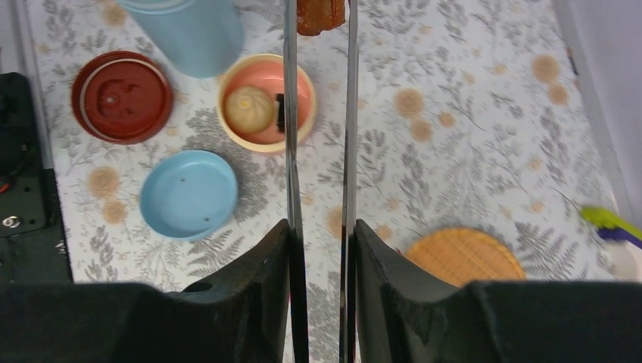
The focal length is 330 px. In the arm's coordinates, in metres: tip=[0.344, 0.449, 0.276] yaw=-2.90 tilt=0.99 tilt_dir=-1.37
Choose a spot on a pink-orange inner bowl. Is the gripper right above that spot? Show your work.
Pink-orange inner bowl: pixel (261, 75)
Where the gripper would land: (313, 224)
Offset right in the picture ≈ -0.067 m
Offset up in the picture ≈ 0.189 m
Picture right, in the arm's axes = (cos(yaw), sin(yaw)) = (cos(-2.90), sin(-2.90)) = (-0.971, -0.239)
Picture up, in the arm's axes = (-sin(yaw), cos(yaw)) = (0.239, -0.971)
Move = offset right × picture right + offset up × picture up = -0.067 × (-0.971, -0.239) + 0.189 × (0.239, -0.971) = (0.110, -0.168) m
Target = tip + move = (0.344, 0.449) + (0.110, -0.168) = (0.454, 0.281) m
Distance to move = √(0.110² + (-0.168)²) = 0.201 m
Lined up (within 0.02 m)? 0.201 ≥ 0.02, so no
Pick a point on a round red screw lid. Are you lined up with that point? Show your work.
Round red screw lid: pixel (121, 90)
Where the gripper would land: (313, 224)
Offset right in the picture ≈ -0.246 m
Offset up in the picture ≈ 0.173 m
Picture right, in the arm's axes = (cos(yaw), sin(yaw)) = (cos(-2.90), sin(-2.90)) = (-0.971, -0.239)
Picture up, in the arm's axes = (-sin(yaw), cos(yaw)) = (0.239, -0.971)
Move = offset right × picture right + offset up × picture up = -0.246 × (-0.971, -0.239) + 0.173 × (0.239, -0.971) = (0.280, -0.109) m
Target = tip + move = (0.344, 0.449) + (0.280, -0.109) = (0.624, 0.340) m
Distance to move = √(0.280² + (-0.109)²) = 0.300 m
Lined up (within 0.02 m)? 0.300 ≥ 0.02, so no
